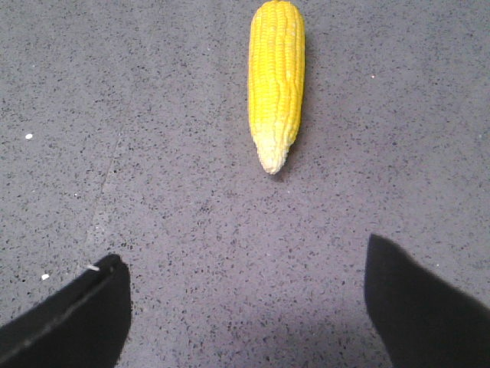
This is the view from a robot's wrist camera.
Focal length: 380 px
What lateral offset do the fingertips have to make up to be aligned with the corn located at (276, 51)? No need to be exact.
1 in to the right.
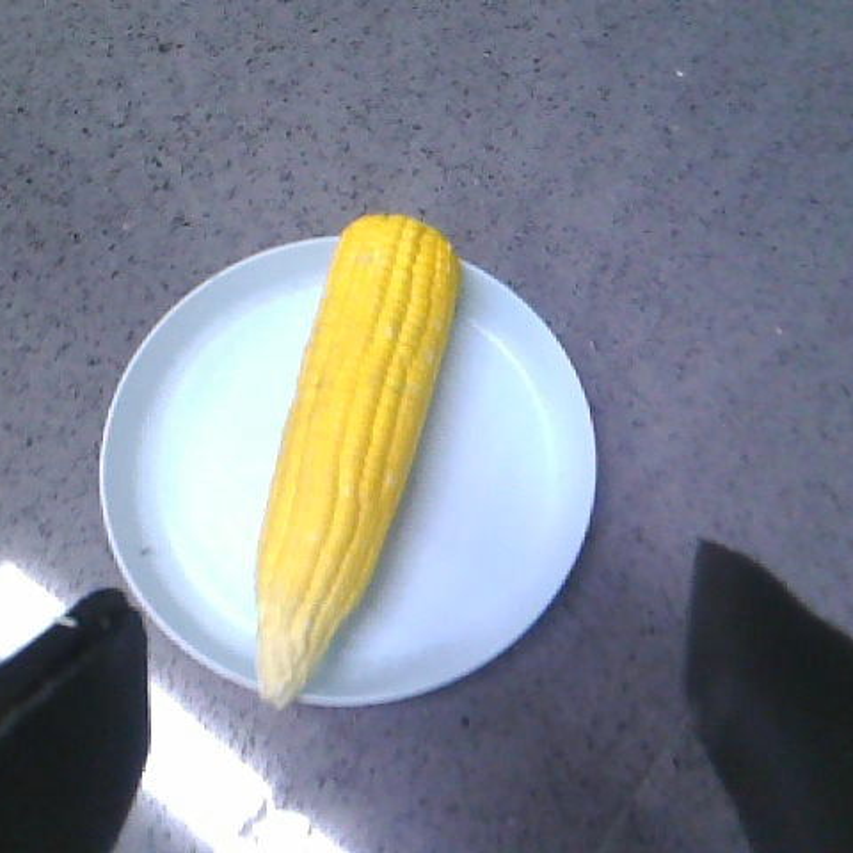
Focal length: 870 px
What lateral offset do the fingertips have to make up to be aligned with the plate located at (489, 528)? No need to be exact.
1 in to the right.
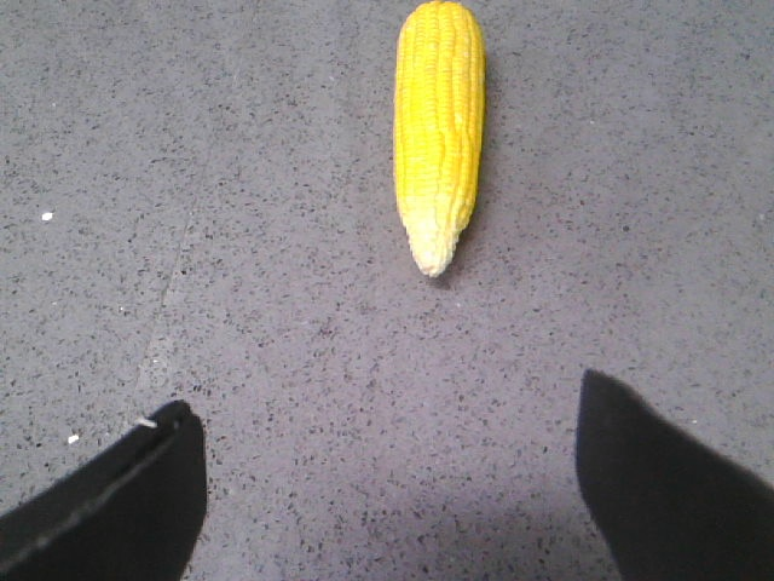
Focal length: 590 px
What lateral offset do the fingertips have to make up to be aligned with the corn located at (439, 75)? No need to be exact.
1 in to the right.
